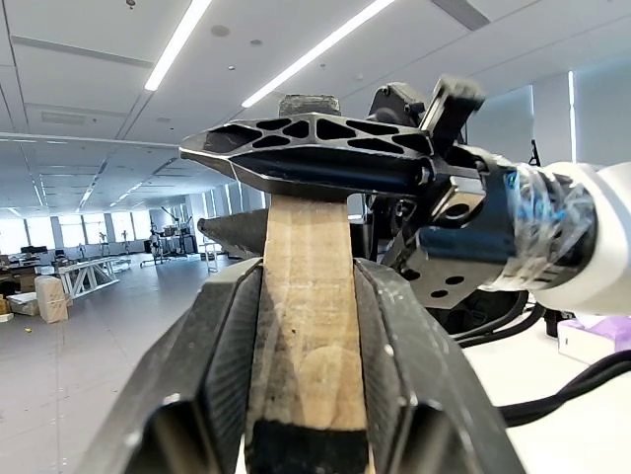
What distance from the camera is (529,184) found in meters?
0.13

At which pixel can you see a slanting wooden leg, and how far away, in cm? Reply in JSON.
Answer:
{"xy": [307, 257], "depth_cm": 9.9}

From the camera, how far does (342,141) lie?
0.11m

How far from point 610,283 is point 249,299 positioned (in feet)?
0.55

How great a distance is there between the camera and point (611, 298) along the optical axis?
14.5cm

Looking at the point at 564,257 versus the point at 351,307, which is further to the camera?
the point at 564,257

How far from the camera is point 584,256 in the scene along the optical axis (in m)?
0.14

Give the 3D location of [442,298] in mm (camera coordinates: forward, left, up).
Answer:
(142, -60, -22)

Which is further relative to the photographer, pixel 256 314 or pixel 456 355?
pixel 256 314

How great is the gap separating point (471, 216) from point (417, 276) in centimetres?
3.2

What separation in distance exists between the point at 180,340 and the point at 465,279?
11.5 cm

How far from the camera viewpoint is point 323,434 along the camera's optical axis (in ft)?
0.24

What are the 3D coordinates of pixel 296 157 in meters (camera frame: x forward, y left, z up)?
(0.106, 0.007, 0.034)

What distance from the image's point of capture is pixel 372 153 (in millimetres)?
106

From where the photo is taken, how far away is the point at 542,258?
5.38 inches

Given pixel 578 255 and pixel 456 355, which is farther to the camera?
pixel 578 255

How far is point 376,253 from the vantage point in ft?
0.49

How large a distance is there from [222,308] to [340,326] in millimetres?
35
